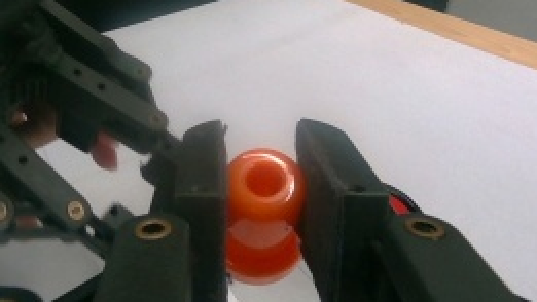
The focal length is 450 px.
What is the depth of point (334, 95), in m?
0.374
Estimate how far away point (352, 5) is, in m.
0.534
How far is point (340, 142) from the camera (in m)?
0.092
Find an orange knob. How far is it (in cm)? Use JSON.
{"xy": [266, 179], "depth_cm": 9.4}
